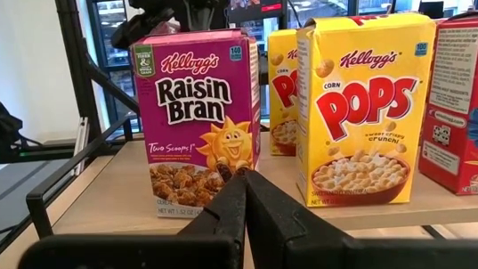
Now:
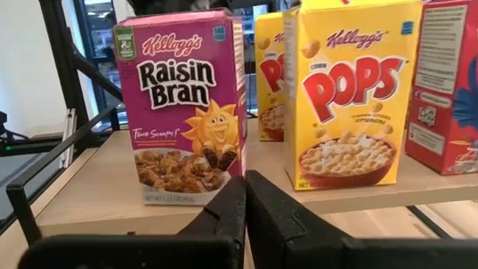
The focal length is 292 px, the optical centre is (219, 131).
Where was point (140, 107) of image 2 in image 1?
[157, 122]
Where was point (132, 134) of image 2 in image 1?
[147, 148]
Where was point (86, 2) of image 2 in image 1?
[100, 12]
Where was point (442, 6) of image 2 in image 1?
[457, 27]
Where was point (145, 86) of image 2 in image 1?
[163, 102]
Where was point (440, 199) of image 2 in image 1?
[456, 220]
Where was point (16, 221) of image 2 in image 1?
[29, 228]
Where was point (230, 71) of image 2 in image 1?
[246, 90]
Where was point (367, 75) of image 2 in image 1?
[380, 94]
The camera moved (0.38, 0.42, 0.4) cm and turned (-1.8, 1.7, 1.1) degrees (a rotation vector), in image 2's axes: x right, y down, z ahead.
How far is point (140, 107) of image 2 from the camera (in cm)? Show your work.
Match in image 1: (157, 122)
Lens distortion: small
Corrected for the turn = (157, 122) rotated by (1.8, -1.7, -1.1) degrees = (148, 114)
Shift in x = 148 - 140 = 8 px, too small to triangulate
Depth ~ 18.4 cm
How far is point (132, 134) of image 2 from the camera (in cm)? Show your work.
Match in image 1: (147, 148)
Lens distortion: small
Corrected for the turn = (147, 148) rotated by (1.8, -1.7, -1.1) degrees = (138, 140)
Shift in x = 138 - 132 = 6 px, too small to triangulate
Depth ~ 19.2 cm
